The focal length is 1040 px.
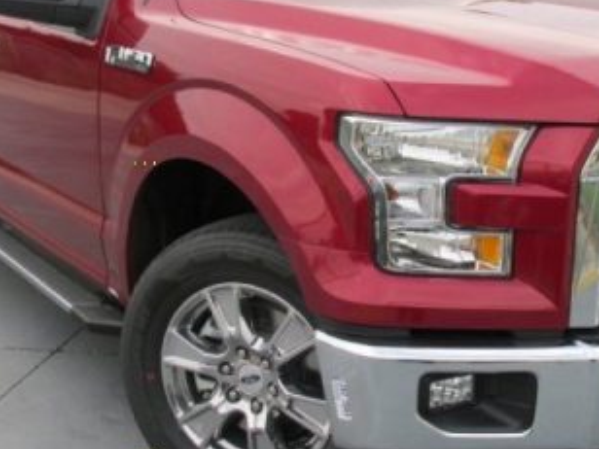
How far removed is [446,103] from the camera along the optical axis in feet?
7.62

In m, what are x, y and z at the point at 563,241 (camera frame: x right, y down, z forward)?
(0.59, 0.04, 2.31)

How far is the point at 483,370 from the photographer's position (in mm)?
2317

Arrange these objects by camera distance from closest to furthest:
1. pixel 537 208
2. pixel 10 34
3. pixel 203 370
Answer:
pixel 537 208 < pixel 203 370 < pixel 10 34

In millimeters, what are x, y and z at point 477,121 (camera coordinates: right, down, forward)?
(398, -230, 2312)

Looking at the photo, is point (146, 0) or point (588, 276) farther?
point (146, 0)

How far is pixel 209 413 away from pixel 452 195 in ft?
3.58

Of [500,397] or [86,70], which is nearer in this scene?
[500,397]

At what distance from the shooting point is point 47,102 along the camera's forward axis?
376 centimetres

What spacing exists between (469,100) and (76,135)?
1.70 metres

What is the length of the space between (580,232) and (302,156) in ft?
2.23

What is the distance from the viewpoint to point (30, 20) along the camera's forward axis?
12.3 ft

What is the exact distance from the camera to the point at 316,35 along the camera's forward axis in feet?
8.77

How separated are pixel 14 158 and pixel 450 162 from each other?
2.38 meters

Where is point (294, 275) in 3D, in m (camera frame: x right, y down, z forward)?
(-0.01, 0.13, 2.62)

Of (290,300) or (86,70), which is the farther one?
(86,70)

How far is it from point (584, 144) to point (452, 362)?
568mm

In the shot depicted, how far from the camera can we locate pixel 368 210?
2.37 meters

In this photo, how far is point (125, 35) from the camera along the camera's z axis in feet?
10.5

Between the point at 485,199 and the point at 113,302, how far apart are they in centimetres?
183

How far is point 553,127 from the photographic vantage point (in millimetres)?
2297

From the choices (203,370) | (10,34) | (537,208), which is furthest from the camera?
(10,34)

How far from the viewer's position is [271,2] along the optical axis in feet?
9.47
